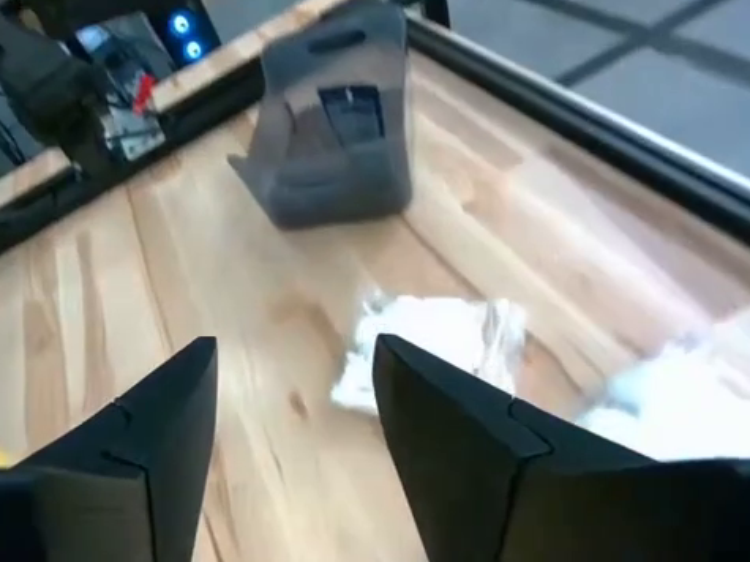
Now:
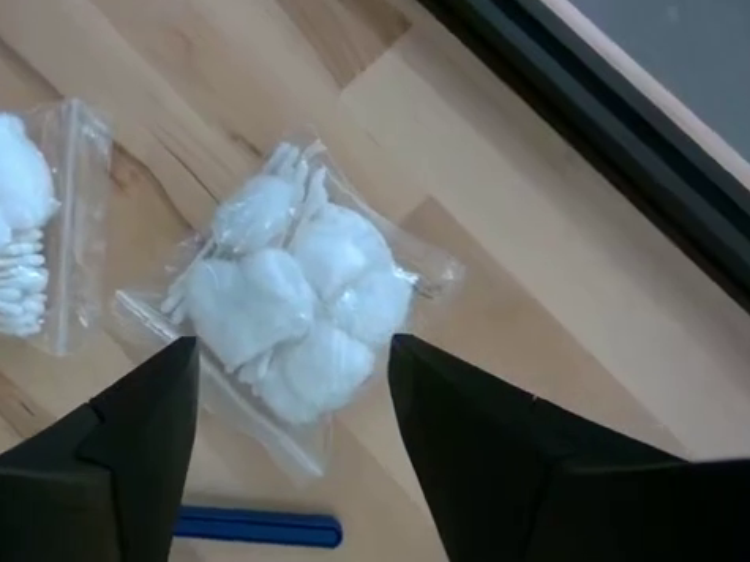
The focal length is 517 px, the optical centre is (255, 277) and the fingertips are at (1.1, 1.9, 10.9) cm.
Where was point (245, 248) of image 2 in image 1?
[637, 403]
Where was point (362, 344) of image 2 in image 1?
out of view
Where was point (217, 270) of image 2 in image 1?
[612, 416]
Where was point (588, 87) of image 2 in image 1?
out of view
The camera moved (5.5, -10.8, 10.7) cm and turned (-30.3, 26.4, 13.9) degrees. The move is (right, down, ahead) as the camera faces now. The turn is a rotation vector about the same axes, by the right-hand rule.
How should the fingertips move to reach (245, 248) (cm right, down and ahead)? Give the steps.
Same point in image 1: (637, 403)
Lens distortion: small
Without the rotation = (637, 403) rotated by (30.3, -26.4, -13.9) degrees = (339, 66)
Disparity in y = 66 - 248 = -182 px
Pixels from centre = 66 - 277 = -211 px
Depth = (focal length × move down - pixels from centre × move ahead) / disparity = (517 × (-10.8) - (-211) × 10.7) / (-182) = (-5583.6 - (-2257.7)) / (-182) = -3325.9 / (-182) = 18.3 cm
Right of the camera = (x - centre x) × depth / focal length = (245 - 255) × 18.3 / 517 = -0.4 cm
Down from the camera = (y - centre y) × depth / focal length = (248 - 277) × 18.3 / 517 = -1.0 cm
Offset = (right, down, depth) - fingertips = (-0.4, -1.0, 18.3) - (1.1, 1.9, 10.9) = (-1.5, -2.9, 7.4) cm
Between the fingers? no
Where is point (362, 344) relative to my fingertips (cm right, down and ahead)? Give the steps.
Same point in image 1: out of view, so can't triangulate
Depth by eye ≈ 18.1 cm
Right of the camera = (x - centre x) × depth / focal length = (362 - 255) × 18.1 / 517 = 3.7 cm
Down from the camera = (y - centre y) × depth / focal length = (344 - 277) × 18.1 / 517 = 2.3 cm
Offset = (right, down, depth) - fingertips = (3.7, 2.3, 18.1) - (1.1, 1.9, 10.9) = (2.6, 0.4, 7.2) cm
Between the fingers? no
